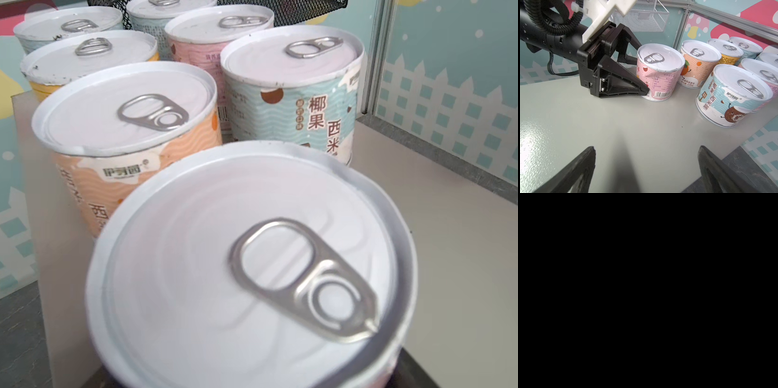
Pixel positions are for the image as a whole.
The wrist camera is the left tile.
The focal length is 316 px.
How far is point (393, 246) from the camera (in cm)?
7.4
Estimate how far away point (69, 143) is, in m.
0.12
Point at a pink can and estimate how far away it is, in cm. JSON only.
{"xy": [249, 279], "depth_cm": 6.9}
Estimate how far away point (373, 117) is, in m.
0.91
